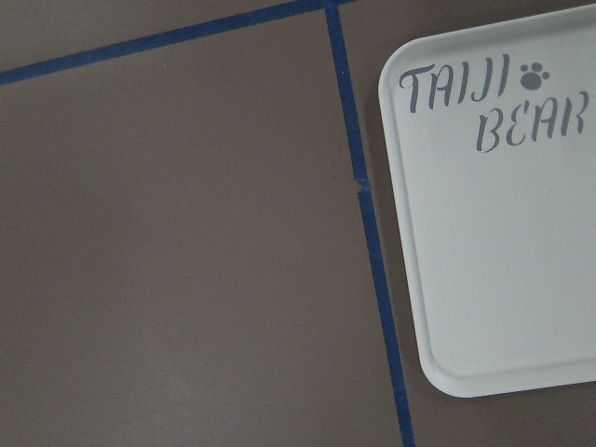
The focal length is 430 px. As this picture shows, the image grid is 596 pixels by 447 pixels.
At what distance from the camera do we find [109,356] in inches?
14.35

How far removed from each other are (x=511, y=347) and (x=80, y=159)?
36.8cm

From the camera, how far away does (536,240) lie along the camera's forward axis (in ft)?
1.056

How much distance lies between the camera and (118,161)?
0.343 m

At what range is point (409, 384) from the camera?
0.345 m

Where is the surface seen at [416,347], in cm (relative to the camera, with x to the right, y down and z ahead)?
(9.3, 9.6, 34.1)

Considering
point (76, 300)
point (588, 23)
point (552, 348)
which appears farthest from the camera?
point (76, 300)

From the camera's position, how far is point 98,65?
0.335 meters

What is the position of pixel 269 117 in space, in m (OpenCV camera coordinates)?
(-0.022, -0.082, 0.329)

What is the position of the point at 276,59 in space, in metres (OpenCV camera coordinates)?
(-0.017, -0.125, 0.324)

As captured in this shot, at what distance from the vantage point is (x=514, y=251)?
324 millimetres

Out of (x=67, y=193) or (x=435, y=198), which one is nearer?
(x=435, y=198)

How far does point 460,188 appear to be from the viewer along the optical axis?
322 mm

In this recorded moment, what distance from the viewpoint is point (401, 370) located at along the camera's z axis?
0.345m

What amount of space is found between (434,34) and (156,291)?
0.290m

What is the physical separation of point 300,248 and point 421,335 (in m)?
0.115

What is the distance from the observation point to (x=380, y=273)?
0.337 metres

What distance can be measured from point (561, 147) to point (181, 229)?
0.292m

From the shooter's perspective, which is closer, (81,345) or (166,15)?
(166,15)

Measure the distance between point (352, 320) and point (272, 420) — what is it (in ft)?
0.357

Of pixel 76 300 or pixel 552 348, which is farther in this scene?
pixel 76 300

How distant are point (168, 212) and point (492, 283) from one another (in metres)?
0.257

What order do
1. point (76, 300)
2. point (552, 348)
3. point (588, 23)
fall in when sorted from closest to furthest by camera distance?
point (588, 23) → point (552, 348) → point (76, 300)
